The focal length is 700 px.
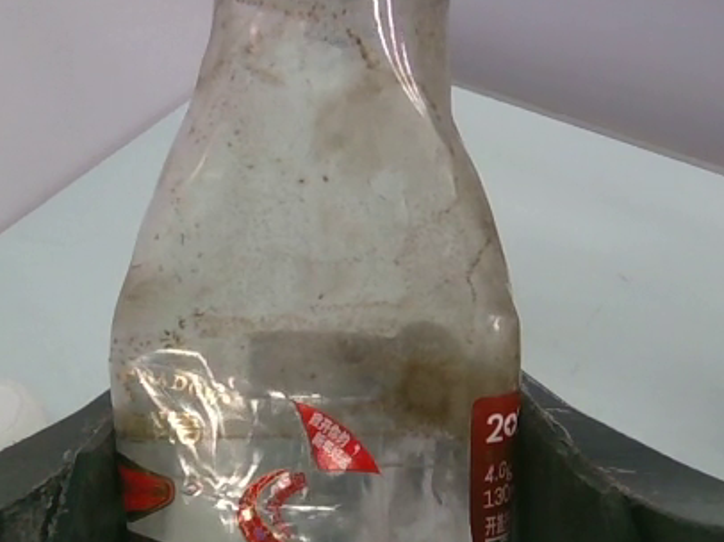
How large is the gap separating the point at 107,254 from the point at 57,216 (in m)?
0.092

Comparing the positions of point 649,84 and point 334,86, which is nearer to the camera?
point 334,86

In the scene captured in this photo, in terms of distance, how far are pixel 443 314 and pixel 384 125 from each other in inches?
1.17

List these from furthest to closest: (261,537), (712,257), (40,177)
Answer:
(40,177)
(712,257)
(261,537)

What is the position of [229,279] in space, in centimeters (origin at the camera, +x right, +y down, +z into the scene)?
(-1.9, 0.1, 10.0)

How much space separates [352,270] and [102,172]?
714 millimetres

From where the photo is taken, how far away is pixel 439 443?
104 millimetres

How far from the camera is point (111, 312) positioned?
0.609m

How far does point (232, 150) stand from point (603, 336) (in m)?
0.487

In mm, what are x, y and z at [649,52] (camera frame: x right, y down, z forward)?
(284, -216, 700)

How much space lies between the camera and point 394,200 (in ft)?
0.344

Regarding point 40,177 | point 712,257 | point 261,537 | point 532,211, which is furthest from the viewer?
point 40,177

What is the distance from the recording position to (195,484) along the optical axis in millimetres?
98

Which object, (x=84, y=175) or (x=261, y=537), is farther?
(x=84, y=175)

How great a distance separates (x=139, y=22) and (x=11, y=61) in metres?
0.149

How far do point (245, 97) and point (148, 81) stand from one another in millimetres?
733

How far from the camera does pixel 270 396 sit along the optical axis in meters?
0.098

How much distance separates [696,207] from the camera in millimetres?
622

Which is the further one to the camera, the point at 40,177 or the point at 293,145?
the point at 40,177

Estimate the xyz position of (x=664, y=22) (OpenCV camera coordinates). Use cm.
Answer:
(28.7, -23.6, 67.3)

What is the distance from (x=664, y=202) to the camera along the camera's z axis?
62.9 centimetres

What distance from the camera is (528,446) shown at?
106 mm

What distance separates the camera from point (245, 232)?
0.332 feet
